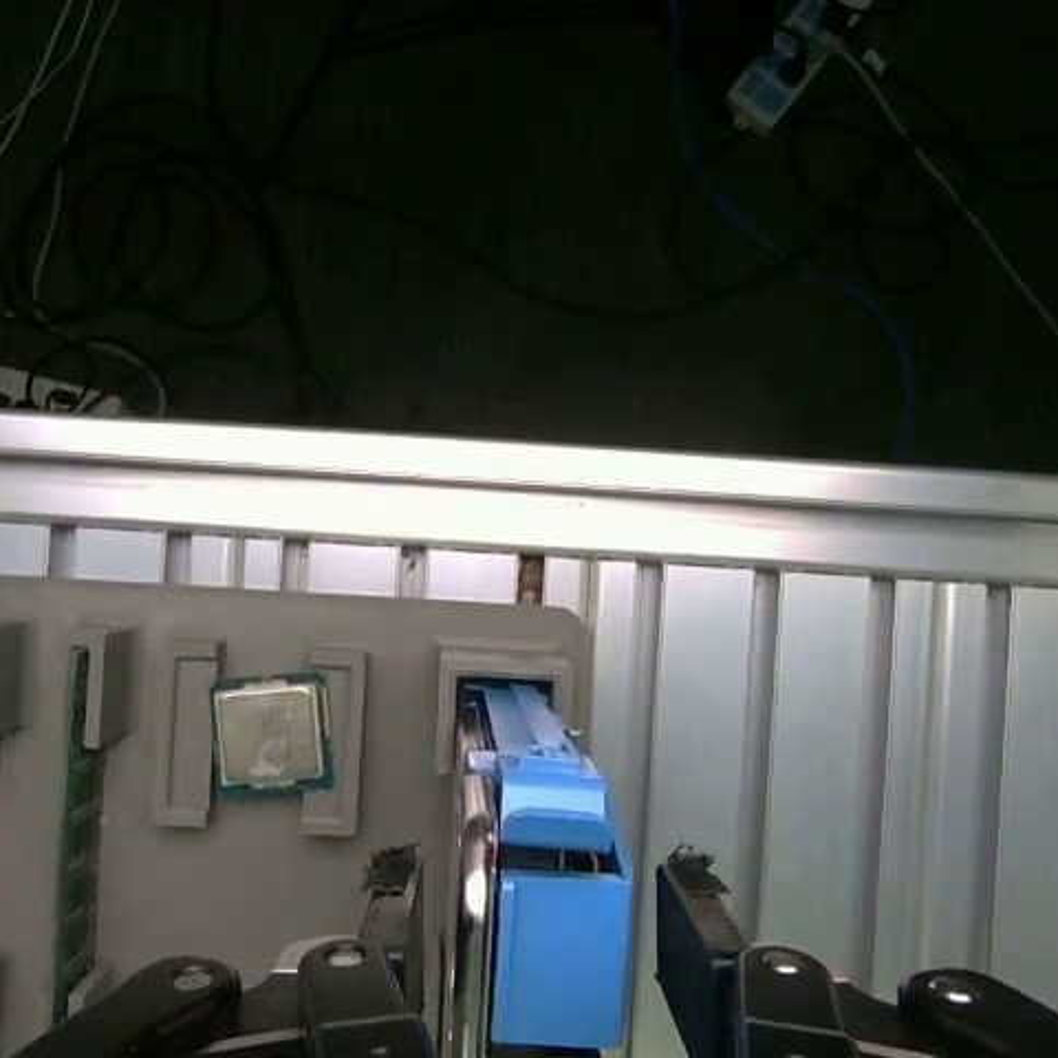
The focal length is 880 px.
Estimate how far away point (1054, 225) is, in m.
1.114
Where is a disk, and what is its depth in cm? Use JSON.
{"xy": [545, 970], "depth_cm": 13.3}
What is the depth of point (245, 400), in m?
1.113
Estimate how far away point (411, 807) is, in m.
0.284
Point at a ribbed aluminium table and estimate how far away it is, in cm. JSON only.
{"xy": [854, 730], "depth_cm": 29.2}
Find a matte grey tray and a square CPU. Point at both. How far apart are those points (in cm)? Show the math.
Matte grey tray: at (40, 629), depth: about 28.2 cm
Square CPU: at (270, 735), depth: about 27.2 cm
Difference across the image: about 8.3 cm
Depth difference = 28.2 - 27.2 = 1.0 cm
Distance = sqrt(difference across the image^2 + depth difference^2) = sqrt(8.3^2 + 1.0^2) = 8.4 cm
